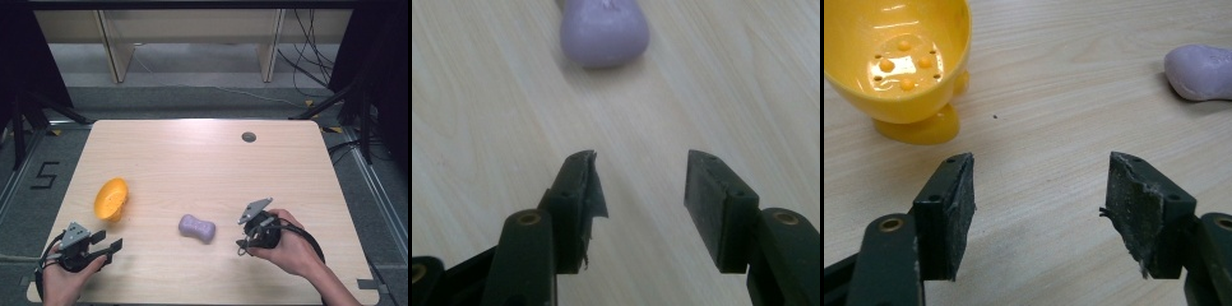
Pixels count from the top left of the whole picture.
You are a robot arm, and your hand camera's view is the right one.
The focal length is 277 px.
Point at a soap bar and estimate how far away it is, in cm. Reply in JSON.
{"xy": [1229, 72], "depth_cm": 20.2}
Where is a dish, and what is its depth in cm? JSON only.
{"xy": [901, 64], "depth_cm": 16.1}
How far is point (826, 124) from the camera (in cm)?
15.8
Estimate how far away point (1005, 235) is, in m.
0.133
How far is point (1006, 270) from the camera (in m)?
0.123
